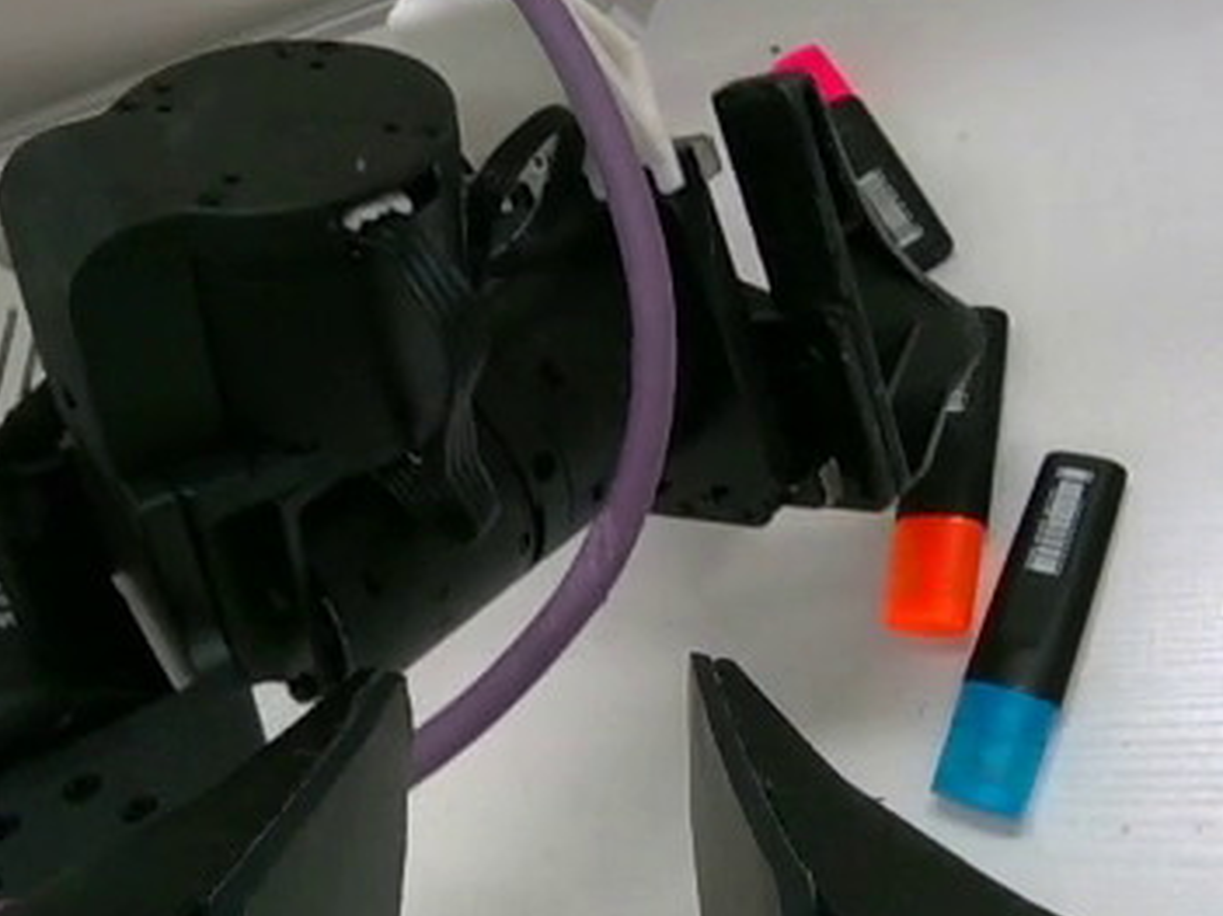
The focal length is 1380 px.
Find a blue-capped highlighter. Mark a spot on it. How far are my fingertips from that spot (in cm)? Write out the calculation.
Where the fingertips would meet: pixel (547, 693), depth ≈ 14.9 cm
Blue-capped highlighter: pixel (1043, 607), depth ≈ 37.6 cm
Forward = object depth − fingertip depth = 37.6 − 14.9 = 22.7 cm
Right of the fingertips ≈ 12.8 cm
Down from the fingertips ≈ 0.6 cm
Distance = √(forward² + right² + down²) = √(22.7² + 12.8² + 0.6²) = 26.1 cm
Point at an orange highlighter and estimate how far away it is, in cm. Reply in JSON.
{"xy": [949, 503], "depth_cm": 40.0}
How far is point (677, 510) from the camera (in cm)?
33.6
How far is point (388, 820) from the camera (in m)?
0.131
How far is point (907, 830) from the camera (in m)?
0.095
